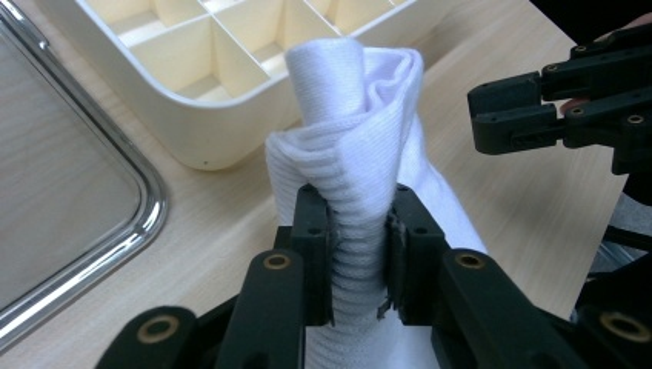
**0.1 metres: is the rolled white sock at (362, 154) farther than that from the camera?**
no

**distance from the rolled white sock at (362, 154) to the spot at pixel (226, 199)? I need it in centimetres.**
13.3

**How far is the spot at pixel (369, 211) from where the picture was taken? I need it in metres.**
0.087

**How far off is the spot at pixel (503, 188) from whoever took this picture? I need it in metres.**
0.266

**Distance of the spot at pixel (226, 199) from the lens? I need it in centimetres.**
19.5

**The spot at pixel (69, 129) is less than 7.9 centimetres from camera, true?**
no

